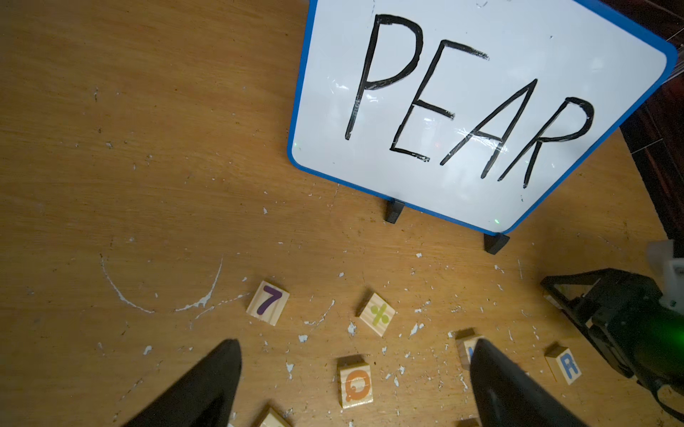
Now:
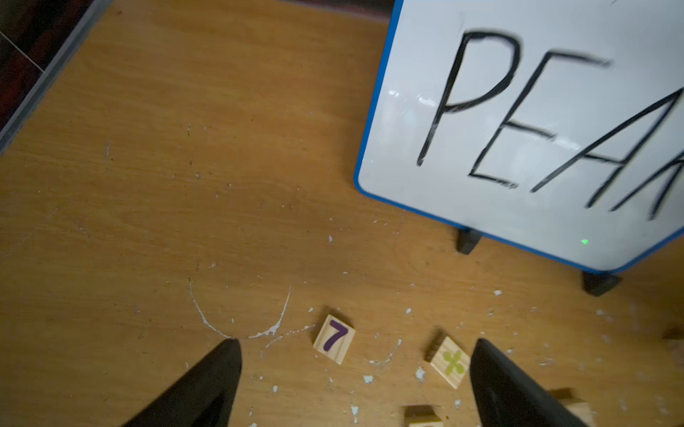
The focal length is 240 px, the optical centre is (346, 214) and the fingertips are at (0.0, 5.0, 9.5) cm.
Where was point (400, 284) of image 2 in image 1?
[334, 251]
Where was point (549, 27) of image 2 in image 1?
[445, 20]
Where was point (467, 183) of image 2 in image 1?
[389, 157]
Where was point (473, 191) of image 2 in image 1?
[394, 165]
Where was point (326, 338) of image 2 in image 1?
[259, 303]
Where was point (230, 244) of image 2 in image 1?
[152, 217]
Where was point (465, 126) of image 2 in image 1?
[384, 103]
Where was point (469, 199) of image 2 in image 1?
[391, 172]
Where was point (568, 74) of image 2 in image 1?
[459, 61]
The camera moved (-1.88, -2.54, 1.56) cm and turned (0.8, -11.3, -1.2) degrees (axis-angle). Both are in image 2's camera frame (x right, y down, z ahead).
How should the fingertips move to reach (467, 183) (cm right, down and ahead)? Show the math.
Match in image 1: (389, 157)
Lens distortion: small
Without the rotation = (389, 157) rotated by (-0.8, 11.3, 1.2) degrees = (441, 159)
Parallax in x = 441 − 467 = -26 px
Pixels from centre = 441 − 346 = 95 px
Depth = (focal length × move right − pixels from centre × move ahead) / parallax = (240 × (-1.88) − 95 × 1.56) / (-26) = (-451.2 − 148.2) / (-26) = -599.4 / (-26) = 23.1 cm
Right of the camera ≈ 11.7 cm
Down from the camera ≈ -2.8 cm
Offset = (right, down, depth) − fingertips = (11.7, -2.8, 23.1) − (0.0, 5.0, 9.5) = (11.7, -7.8, 13.6) cm
Would closing now pinch that exact spot? no
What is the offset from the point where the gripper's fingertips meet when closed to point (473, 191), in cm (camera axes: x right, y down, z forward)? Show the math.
Match in image 1: (394, 165)
Lens distortion: small
Without the rotation = (394, 165) rotated by (-0.8, 11.3, 1.2) degrees = (447, 167)
Parallax in x = 447 − 473 = -26 px
Pixels from centre = 447 − 346 = 101 px
Depth = (focal length × move right − pixels from centre × move ahead) / parallax = (240 × (-1.88) − 101 × 1.56) / (-26) = (-451.2 − 157.56) / (-26) = -608.76 / (-26) = 23.4 cm
Right of the camera ≈ 12.4 cm
Down from the camera ≈ -2.0 cm
Offset = (right, down, depth) − fingertips = (12.4, -2.0, 23.4) − (0.0, 5.0, 9.5) = (12.4, -7.0, 13.9) cm
Would closing now pinch that exact spot? no
